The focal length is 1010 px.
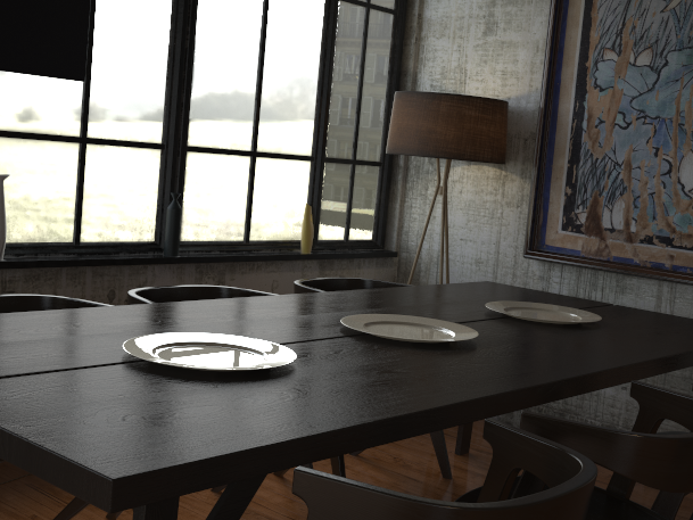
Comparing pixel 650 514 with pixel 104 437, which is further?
pixel 650 514

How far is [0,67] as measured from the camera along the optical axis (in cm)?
471

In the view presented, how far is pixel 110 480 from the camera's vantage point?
1.96 m

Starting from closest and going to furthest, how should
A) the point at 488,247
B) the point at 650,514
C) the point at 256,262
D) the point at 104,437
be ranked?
the point at 104,437 < the point at 650,514 < the point at 256,262 < the point at 488,247

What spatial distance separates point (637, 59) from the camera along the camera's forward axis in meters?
5.81

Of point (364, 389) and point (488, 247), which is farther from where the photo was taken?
point (488, 247)

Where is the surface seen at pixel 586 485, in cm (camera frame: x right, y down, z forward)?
(53, 50, 224)

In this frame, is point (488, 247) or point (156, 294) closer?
point (156, 294)

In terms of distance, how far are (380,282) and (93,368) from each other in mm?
2761

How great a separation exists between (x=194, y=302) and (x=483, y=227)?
295cm

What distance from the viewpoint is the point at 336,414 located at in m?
2.57

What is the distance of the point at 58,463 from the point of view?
208cm

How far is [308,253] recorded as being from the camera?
6366 millimetres

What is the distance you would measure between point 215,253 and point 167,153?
2.23 feet

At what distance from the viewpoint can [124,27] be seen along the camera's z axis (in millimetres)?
5275

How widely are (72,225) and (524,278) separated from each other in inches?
111

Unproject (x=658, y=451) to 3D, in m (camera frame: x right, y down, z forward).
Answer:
(0.83, 0.51, 2.69)

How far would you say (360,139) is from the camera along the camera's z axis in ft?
22.2

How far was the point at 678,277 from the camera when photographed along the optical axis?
221 inches

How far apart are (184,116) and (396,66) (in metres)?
1.88

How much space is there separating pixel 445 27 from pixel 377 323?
3.40 meters

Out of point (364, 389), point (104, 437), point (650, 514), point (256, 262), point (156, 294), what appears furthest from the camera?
point (256, 262)

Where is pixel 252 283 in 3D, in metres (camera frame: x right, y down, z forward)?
(-0.57, 0.14, 6.08)
